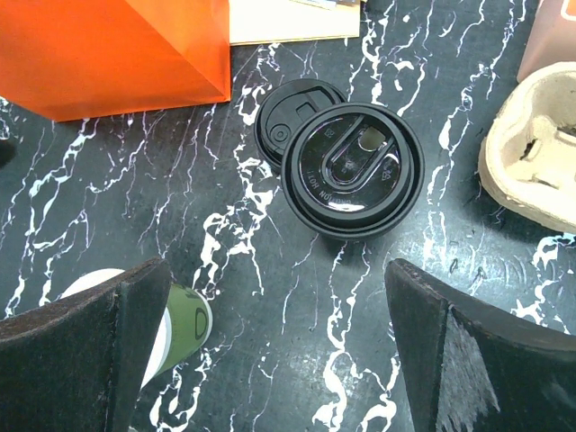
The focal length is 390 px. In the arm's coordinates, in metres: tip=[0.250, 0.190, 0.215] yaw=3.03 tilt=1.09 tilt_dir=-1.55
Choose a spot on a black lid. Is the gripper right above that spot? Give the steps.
Black lid: at (354, 159)
Where the gripper would land: (339, 283)
Gap right in the picture ≈ 0.025 m
Gap up in the picture ≈ 0.069 m
Picture right, in the arm's axes = (cos(yaw), sin(yaw)) = (cos(3.03), sin(3.03)) = (-0.994, 0.111)
Picture up, in the arm's axes = (-sin(yaw), cos(yaw)) = (-0.111, -0.994)
Move = gap right * picture right + gap up * picture up = 0.025 * (-0.994, 0.111) + 0.069 * (-0.111, -0.994) = (-0.033, -0.066) m
New position = tip + move = (0.250, 0.190) + (-0.033, -0.066) = (0.217, 0.124) m
Distance to move = sqrt((-0.033)^2 + (-0.066)^2) = 0.074 m
Lined up (within 0.02 m)? 0.074 >= 0.02, so no
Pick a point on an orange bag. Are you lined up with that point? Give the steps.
Orange bag: at (102, 58)
Where the gripper would land: (339, 283)
Gap right in the picture ≈ -0.163 m
Gap up in the picture ≈ 0.169 m
Picture right, in the arm's axes = (cos(yaw), sin(yaw)) = (cos(3.03), sin(3.03)) = (-0.994, 0.111)
Picture up, in the arm's axes = (-sin(yaw), cos(yaw)) = (-0.111, -0.994)
Move = gap right * picture right + gap up * picture up = -0.163 * (-0.994, 0.111) + 0.169 * (-0.111, -0.994) = (0.143, -0.186) m
New position = tip + move = (0.250, 0.190) + (0.143, -0.186) = (0.393, 0.004) m
Distance to move = sqrt(0.143^2 + (-0.186)^2) = 0.235 m
Lined up (within 0.02 m)? 0.235 >= 0.02, so no
